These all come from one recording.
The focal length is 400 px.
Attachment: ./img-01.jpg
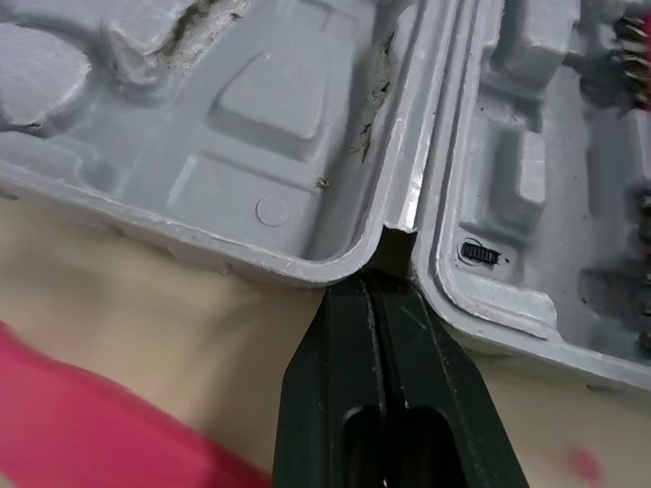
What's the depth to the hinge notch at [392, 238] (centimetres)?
Roughly 8.1 cm from the viewpoint.
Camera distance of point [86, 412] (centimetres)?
It's roughly 7.5 cm from the lens.
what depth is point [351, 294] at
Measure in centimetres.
Estimated at 7.3 cm.
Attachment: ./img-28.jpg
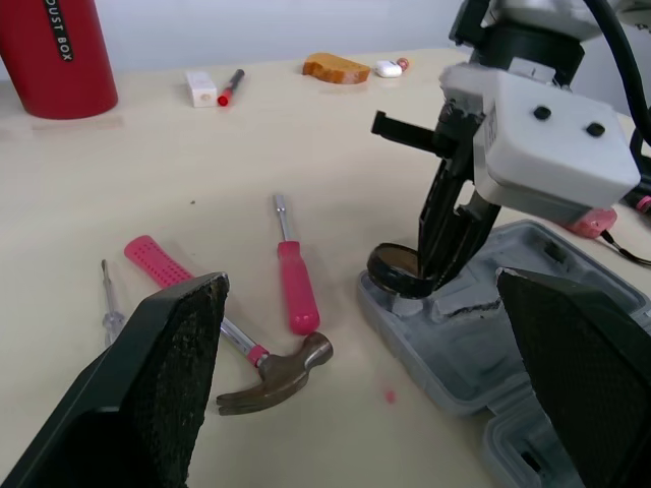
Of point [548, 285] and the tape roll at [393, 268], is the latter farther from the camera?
yep
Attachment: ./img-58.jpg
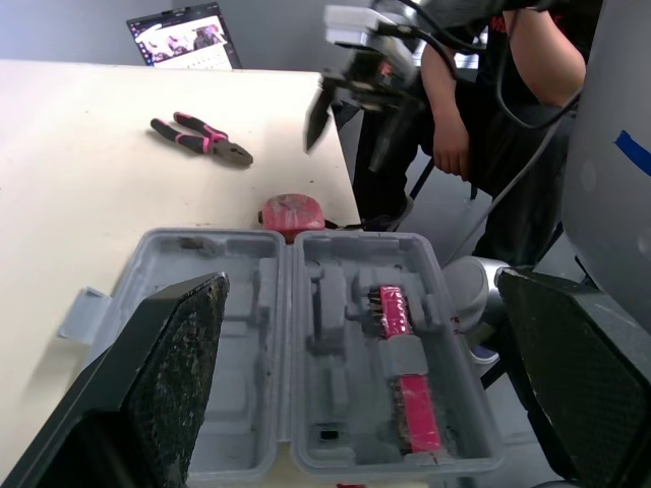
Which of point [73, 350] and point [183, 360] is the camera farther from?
I think point [73, 350].
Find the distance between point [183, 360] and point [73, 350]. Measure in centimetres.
I'd say 24.6 cm.
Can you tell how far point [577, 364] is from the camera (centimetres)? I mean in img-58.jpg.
Approximately 7.2 cm.
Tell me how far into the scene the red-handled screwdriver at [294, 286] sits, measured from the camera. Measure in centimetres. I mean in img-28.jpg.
27.0 cm or so.
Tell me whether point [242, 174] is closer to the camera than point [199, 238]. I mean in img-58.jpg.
nope
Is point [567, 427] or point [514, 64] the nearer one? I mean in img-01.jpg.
Going with point [567, 427].
